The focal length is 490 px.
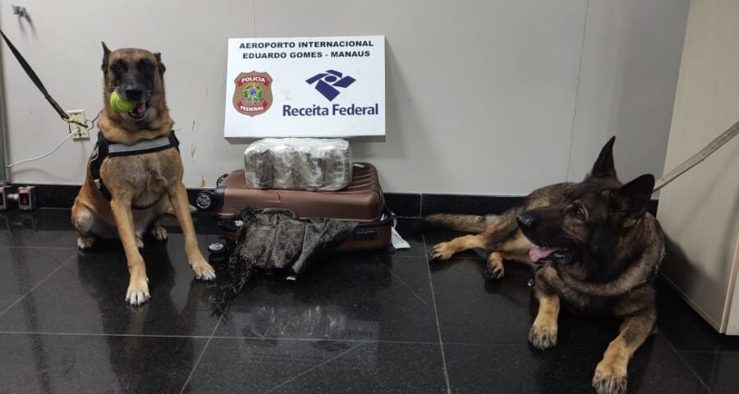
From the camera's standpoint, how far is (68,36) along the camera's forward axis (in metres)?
3.25

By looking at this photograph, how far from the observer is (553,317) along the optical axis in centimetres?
207

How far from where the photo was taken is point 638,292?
78.7 inches

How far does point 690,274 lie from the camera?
7.60 ft

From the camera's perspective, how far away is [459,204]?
3428 mm

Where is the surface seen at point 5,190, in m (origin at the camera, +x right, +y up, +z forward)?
(-2.54, 0.04, 3.45)

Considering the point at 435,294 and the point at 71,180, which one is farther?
the point at 71,180

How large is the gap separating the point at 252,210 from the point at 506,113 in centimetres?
174

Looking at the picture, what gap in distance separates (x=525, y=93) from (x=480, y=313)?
1.60 m

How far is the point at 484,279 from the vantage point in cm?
260

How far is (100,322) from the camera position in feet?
7.05

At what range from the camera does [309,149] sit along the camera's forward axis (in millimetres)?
2875

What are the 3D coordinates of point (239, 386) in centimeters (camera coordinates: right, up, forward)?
(-46, -67, 175)

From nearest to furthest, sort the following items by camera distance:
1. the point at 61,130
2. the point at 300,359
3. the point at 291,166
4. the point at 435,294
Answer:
the point at 300,359 < the point at 435,294 < the point at 291,166 < the point at 61,130

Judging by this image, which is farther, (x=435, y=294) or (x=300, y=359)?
(x=435, y=294)

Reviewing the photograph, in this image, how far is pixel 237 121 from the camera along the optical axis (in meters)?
3.13

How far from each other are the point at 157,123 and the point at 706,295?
2.71 meters

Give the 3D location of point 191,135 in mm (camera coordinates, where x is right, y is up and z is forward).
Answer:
(-1223, 426, 3400)

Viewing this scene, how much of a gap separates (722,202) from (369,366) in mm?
1626

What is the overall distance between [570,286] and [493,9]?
1822 mm

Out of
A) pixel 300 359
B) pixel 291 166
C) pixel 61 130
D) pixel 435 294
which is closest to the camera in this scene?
pixel 300 359

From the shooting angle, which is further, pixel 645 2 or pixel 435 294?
pixel 645 2

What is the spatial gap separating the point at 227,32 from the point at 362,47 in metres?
0.89
